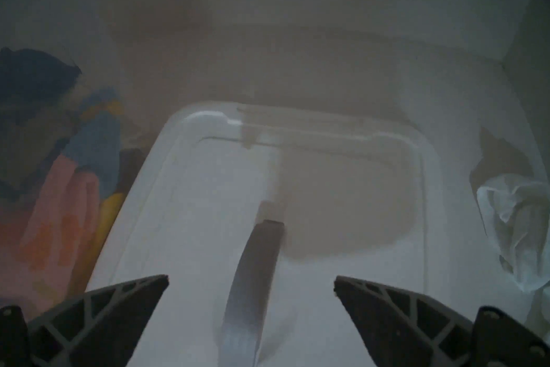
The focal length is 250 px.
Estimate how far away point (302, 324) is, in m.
0.190
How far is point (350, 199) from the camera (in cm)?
23.0
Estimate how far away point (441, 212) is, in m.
0.215
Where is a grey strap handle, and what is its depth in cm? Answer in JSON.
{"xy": [249, 299], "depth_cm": 16.1}
